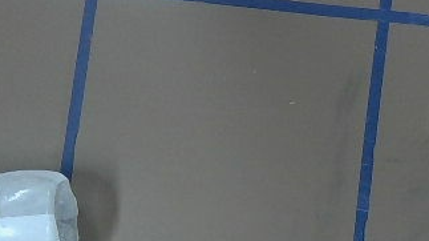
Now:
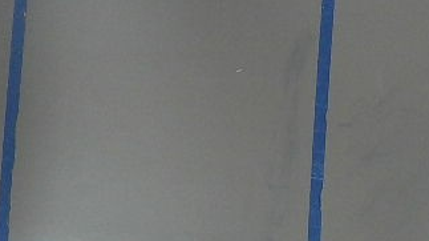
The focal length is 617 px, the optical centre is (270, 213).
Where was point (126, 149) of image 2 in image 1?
[180, 173]
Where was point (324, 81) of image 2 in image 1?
[374, 118]
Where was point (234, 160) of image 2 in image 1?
[283, 188]
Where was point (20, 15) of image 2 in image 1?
[86, 39]
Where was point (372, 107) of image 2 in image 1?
[418, 144]
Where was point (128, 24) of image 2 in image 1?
[188, 53]
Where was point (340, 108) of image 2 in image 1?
[388, 144]
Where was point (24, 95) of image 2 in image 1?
[85, 115]
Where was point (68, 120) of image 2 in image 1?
[126, 141]
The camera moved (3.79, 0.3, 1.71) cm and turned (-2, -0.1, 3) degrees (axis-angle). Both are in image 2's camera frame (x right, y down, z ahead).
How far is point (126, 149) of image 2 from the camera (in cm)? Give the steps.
Same point in image 1: (180, 173)
Lens distortion: small
Without the rotation = (180, 173) rotated by (2, 0.1, -3) degrees = (178, 156)
Shift in x = 178 - 126 = 52 px
Pixels from centre = 178 - 270 = -92 px
Depth = (focal length * move right - pixels from centre * move ahead) / shift = (617 * 3.79 - (-92) * 1.71) / 52 = (2338.43 - (-157.32)) / 52 = 2495.75 / 52 = 48.0 cm
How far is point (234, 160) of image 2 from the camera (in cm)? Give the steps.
Same point in image 1: (283, 188)
Lens distortion: small
Without the rotation = (283, 188) rotated by (2, 0.1, -3) degrees = (282, 166)
Shift in x = 282 - 234 = 48 px
Pixels from centre = 282 - 270 = 12 px
Depth = (focal length * move right - pixels from centre * move ahead) / shift = (617 * 3.79 - 12 * 1.71) / 48 = (2338.43 - 20.52) / 48 = 2317.91 / 48 = 48.3 cm
